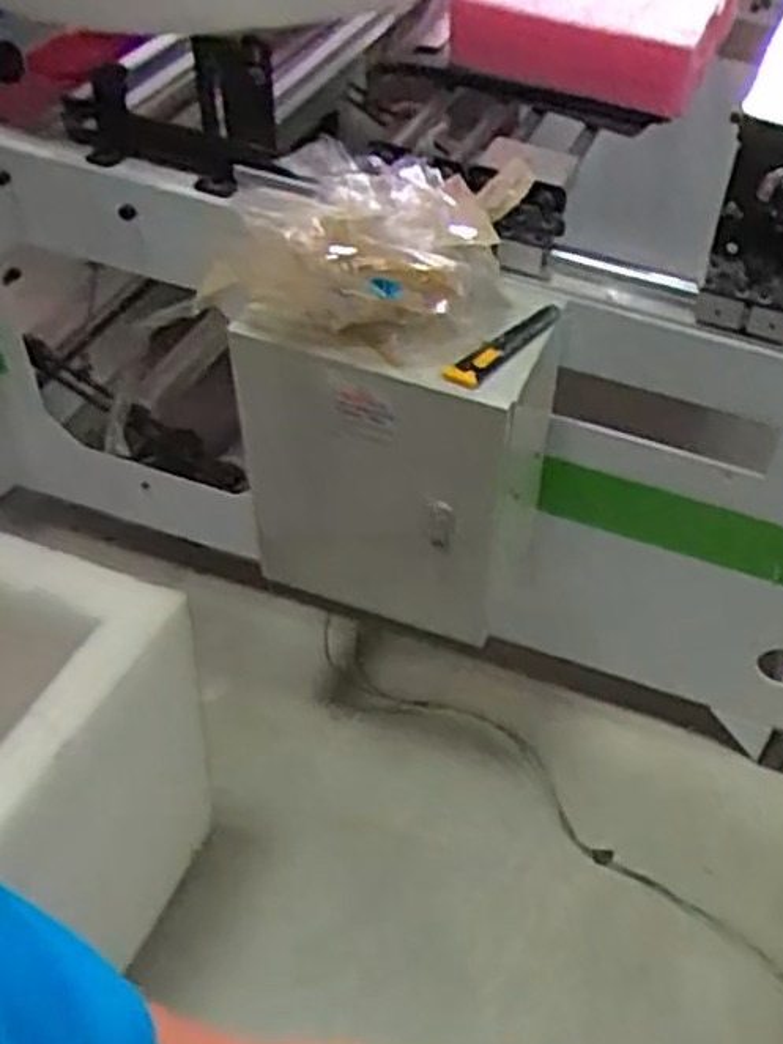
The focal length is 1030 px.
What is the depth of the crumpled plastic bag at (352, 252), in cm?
103.1
